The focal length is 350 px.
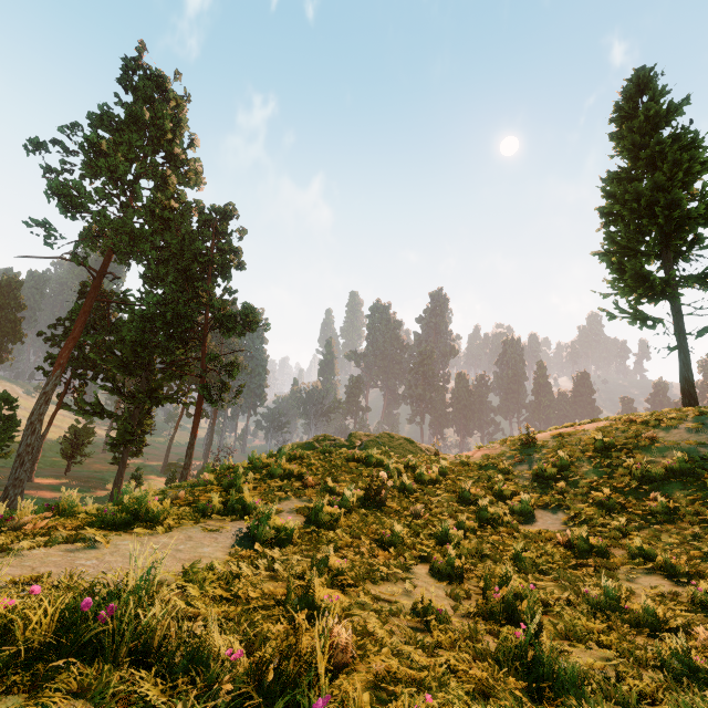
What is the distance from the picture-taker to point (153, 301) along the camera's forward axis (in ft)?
91.0

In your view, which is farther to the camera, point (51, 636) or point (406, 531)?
point (406, 531)

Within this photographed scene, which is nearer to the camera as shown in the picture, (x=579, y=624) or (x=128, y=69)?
(x=579, y=624)

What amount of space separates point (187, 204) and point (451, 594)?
4212 cm

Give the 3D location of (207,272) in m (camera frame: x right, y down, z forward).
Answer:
(-14.23, -7.90, 34.38)

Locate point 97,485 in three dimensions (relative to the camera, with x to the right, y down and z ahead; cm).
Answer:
(-3258, 1668, 4503)

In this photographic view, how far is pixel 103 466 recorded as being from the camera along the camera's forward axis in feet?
198

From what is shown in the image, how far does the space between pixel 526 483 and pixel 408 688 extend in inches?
388

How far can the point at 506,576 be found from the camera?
4.55 meters

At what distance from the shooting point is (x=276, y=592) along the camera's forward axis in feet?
11.1

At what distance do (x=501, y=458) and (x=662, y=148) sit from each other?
14.9 meters

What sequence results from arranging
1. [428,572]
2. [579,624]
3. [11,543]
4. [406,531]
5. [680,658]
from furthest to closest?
[406,531], [428,572], [579,624], [11,543], [680,658]

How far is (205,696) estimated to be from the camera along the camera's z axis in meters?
1.64

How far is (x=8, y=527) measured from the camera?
13.6 feet

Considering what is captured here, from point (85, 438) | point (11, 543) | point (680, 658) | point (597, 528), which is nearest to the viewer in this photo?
point (680, 658)

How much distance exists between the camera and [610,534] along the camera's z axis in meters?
7.24

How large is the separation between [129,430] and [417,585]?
39.1 metres

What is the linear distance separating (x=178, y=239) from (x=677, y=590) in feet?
119

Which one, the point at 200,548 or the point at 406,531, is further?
the point at 406,531

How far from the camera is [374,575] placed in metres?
4.45

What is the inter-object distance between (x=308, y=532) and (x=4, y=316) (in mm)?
85104

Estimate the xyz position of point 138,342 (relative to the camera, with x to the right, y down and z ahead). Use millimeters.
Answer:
(-18633, -1006, 30656)

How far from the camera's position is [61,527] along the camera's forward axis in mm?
4656
